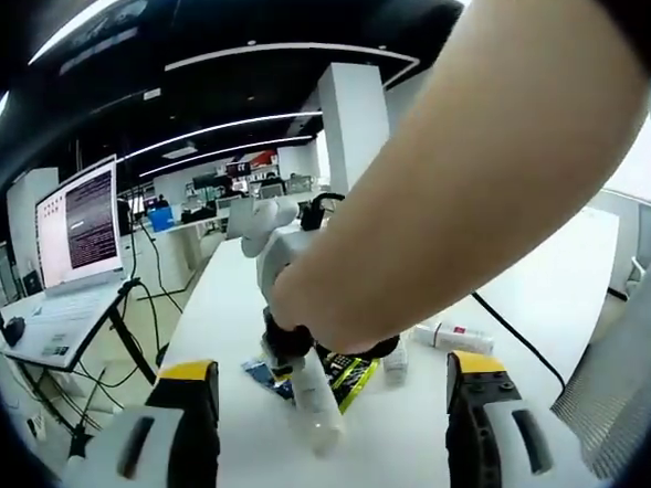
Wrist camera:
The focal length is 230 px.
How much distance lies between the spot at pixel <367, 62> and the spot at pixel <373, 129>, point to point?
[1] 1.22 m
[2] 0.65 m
1

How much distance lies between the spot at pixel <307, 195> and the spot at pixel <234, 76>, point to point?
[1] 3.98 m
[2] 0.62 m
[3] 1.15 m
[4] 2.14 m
4

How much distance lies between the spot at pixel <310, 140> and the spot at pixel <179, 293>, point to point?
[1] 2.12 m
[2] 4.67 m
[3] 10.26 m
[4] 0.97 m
2

